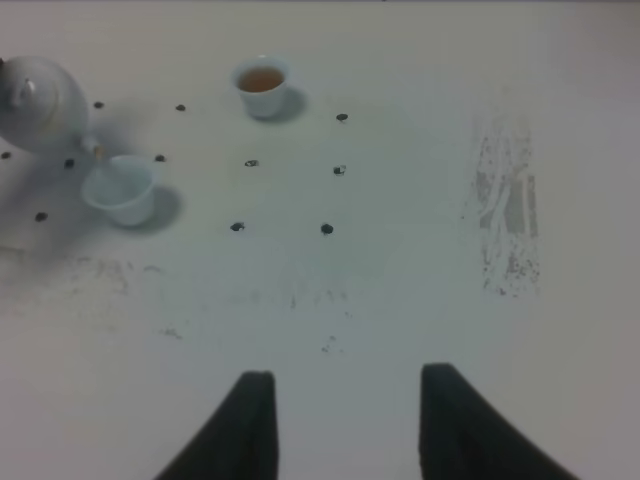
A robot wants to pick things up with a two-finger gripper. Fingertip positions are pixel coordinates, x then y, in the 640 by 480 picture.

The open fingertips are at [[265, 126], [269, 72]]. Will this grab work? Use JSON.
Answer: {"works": true}

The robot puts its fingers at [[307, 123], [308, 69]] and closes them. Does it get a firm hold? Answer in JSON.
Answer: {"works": false, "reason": "slips"}

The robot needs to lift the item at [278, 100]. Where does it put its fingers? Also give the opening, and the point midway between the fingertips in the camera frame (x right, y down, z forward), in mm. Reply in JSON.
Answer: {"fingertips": [[224, 106], [305, 91]], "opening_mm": 76, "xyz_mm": [-50, -135, 561]}

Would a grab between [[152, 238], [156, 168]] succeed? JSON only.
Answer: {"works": true}

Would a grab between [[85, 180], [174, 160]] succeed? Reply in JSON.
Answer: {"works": false, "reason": "misses"}

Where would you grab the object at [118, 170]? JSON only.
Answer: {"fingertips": [[82, 225], [175, 186]]}

